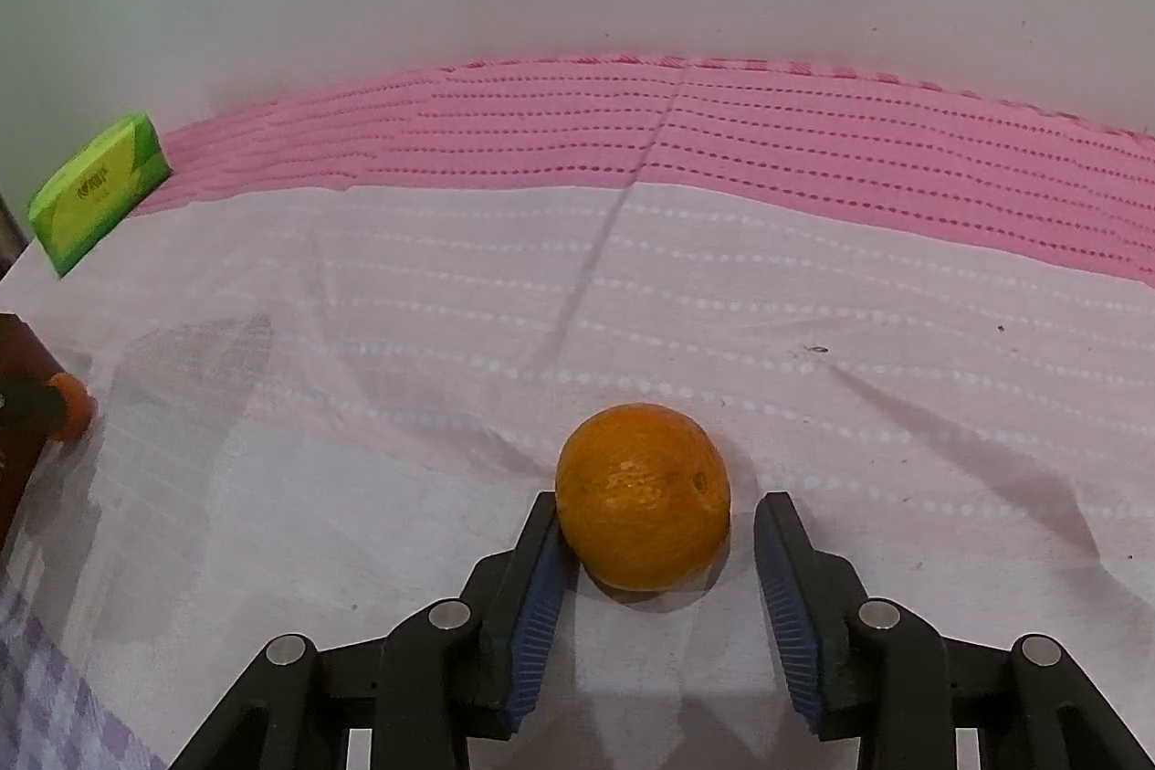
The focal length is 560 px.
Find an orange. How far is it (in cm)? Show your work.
Pixel: (639, 475)
Endpoints: (620, 405), (665, 587)
Apparent size = sqrt((665 - 620)^2 + (587 - 405)^2) = 187 px
Actual size: about 3.7 cm
Distance from the camera = focal length * actual size / apparent size = 560 * 3.7 / 187 = 11.1 cm
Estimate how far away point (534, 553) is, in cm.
9.5
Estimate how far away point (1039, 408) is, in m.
0.140
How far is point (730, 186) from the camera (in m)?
0.212
